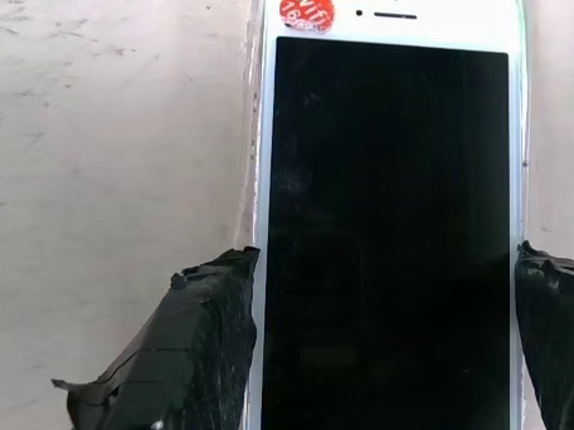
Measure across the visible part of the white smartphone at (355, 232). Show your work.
True size ≈ 5.4 cm
Endpoints: (252, 231), (522, 234)
Apparent size = √((522 − 252)² + (234 − 231)²) = 270 px
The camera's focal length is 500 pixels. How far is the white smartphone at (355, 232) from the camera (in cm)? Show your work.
Depth = focal length × true size ÷ apparent size = 500 × 5.4 ÷ 270 = 10.0 cm
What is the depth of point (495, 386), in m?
0.097
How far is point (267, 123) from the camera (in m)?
0.098
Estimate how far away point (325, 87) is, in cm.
10.0
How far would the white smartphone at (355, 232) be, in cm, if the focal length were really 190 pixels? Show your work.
Depth = focal length × true size ÷ apparent size = 190 × 5.4 ÷ 270 = 3.8 cm
